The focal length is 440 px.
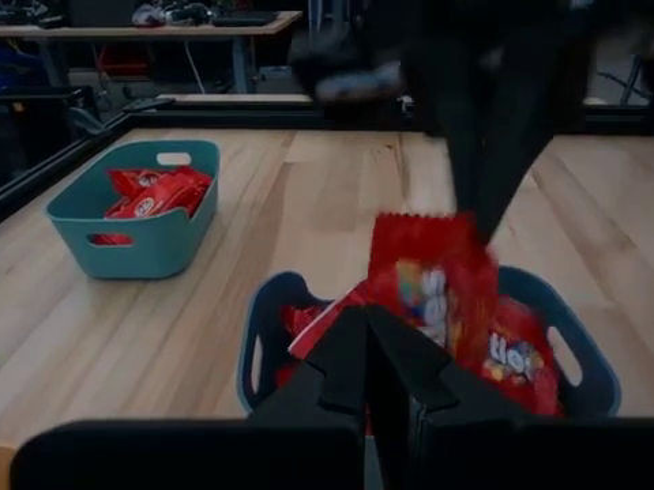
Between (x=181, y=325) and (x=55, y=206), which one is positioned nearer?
(x=181, y=325)

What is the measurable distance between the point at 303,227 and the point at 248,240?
50 mm

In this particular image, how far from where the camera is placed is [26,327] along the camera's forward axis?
0.290 metres

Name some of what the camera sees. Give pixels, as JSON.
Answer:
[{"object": "dark bin", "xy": [572, 357]}]

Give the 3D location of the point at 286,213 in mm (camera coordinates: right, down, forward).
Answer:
(-38, -30, 421)

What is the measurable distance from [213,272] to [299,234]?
0.084m

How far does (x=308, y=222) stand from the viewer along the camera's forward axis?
15.96 inches

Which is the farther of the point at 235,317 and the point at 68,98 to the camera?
the point at 68,98

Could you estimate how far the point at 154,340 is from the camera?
0.920ft

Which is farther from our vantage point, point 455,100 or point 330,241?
point 330,241

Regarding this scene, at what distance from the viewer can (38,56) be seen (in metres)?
2.840

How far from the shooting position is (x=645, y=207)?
1.383 ft

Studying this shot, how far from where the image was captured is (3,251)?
1.215ft

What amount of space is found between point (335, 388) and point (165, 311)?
26.6cm

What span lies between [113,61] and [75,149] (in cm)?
336.3

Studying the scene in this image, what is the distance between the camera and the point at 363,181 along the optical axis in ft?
1.555

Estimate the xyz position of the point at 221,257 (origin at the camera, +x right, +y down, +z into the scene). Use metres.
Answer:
(-0.086, 0.011, 0.358)

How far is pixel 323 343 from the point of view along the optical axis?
82 mm
